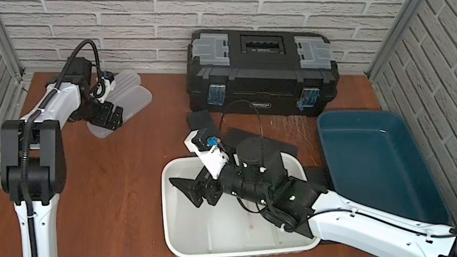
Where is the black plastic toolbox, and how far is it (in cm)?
(238, 71), 99.6 cm
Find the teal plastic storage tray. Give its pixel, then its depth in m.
(380, 164), 1.050 m
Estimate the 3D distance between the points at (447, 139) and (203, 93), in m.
0.62
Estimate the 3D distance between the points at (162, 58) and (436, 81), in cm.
77.8
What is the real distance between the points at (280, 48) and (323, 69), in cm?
13.2
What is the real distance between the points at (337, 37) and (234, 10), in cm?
34.4
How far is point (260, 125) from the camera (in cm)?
110.7
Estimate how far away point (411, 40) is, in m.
1.08
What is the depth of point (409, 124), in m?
1.09
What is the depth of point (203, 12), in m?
1.10
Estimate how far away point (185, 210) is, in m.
0.90
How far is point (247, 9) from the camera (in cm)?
110.0
